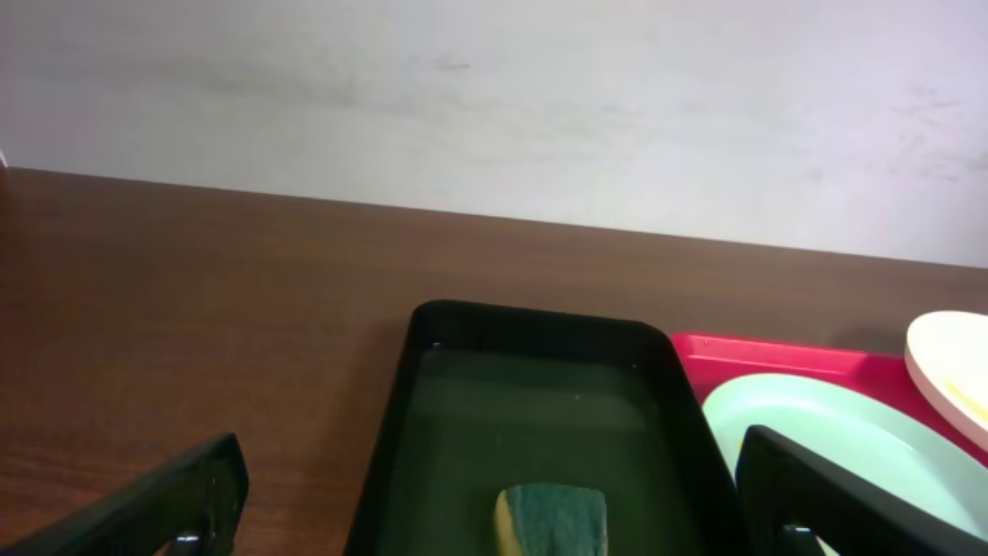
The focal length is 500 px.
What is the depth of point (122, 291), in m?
0.41
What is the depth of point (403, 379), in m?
0.32
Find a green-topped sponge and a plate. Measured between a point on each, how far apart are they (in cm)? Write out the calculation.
Green-topped sponge: at (550, 516), depth: about 24.1 cm
Plate: at (849, 427), depth: about 35.3 cm
Gap in the image plane: about 22.6 cm
Depth gap = 35.3 - 24.1 = 11.2 cm
Straight-line distance = sqrt(gap in the image plane^2 + depth gap^2) = sqrt(22.6^2 + 11.2^2) = 25.2 cm
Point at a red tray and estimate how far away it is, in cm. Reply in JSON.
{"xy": [718, 357], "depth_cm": 41.4}
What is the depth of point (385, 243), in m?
0.53
